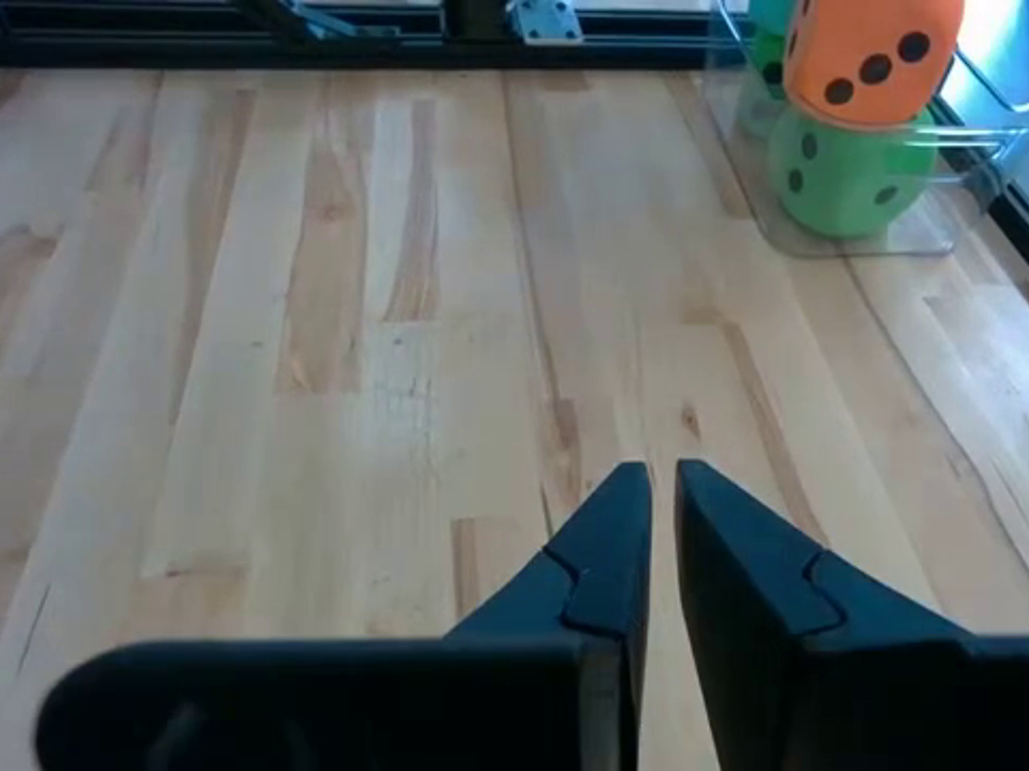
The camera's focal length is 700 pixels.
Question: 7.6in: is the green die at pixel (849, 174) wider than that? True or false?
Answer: false

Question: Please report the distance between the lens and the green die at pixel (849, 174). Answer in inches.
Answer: around 17.4in

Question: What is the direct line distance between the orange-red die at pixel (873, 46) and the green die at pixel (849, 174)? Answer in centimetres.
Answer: around 7.9cm

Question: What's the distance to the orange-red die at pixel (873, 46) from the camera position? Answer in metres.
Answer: around 0.383m

